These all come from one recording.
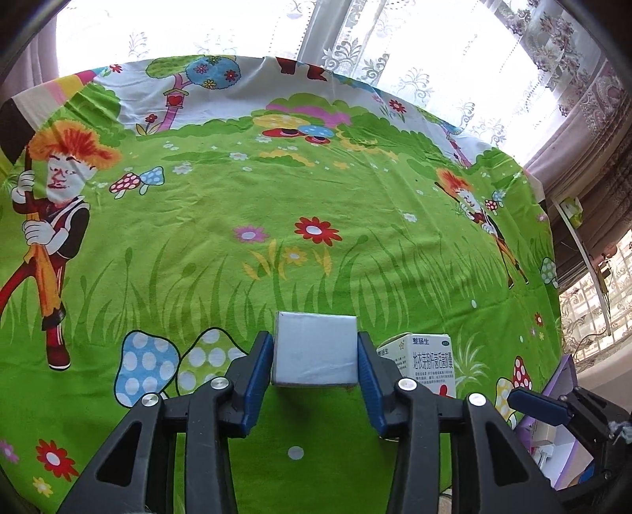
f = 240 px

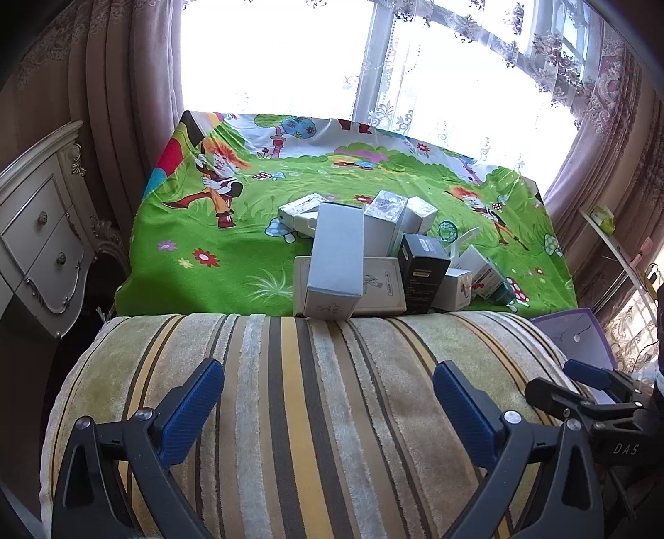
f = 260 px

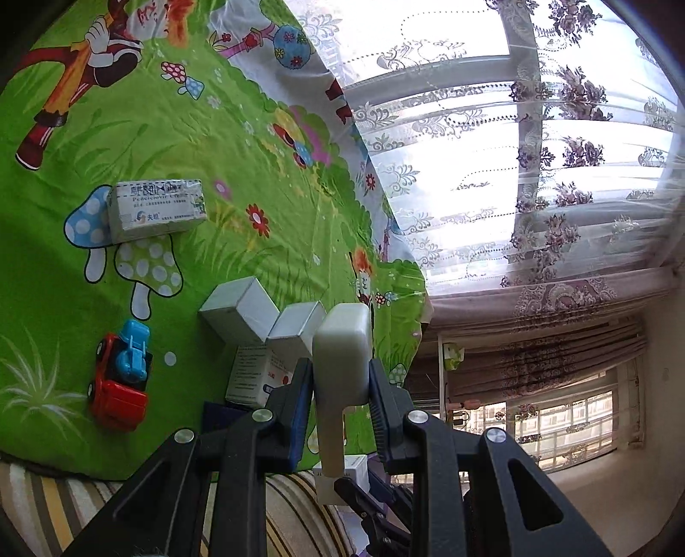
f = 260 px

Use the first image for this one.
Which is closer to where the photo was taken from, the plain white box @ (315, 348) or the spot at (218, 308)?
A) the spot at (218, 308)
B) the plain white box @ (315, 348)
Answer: B
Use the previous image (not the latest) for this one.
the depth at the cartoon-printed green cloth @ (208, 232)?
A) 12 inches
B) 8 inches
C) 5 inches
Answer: A
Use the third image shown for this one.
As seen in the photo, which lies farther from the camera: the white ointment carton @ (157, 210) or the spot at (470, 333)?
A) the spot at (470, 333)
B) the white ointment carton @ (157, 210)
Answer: A
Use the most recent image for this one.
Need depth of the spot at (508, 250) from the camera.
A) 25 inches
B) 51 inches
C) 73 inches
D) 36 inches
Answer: D
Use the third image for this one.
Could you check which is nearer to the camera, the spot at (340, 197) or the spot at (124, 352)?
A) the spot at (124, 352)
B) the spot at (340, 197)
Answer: A
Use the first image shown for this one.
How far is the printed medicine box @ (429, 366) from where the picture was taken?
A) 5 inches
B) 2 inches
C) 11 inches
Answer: A
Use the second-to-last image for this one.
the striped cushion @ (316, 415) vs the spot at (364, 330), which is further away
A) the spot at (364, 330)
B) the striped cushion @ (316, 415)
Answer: A
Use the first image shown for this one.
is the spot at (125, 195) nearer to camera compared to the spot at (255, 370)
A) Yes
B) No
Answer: B
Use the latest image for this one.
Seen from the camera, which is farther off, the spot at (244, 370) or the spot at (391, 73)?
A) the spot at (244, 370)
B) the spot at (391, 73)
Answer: B
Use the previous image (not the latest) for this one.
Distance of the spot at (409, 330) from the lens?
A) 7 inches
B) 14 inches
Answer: A
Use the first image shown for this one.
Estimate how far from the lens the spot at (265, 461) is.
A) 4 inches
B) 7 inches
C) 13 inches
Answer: A
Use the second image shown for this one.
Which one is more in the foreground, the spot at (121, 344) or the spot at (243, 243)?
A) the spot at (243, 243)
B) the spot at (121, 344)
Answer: B
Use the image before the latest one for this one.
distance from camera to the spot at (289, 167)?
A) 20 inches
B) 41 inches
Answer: A
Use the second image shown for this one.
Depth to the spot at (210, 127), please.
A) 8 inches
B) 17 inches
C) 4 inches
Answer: B
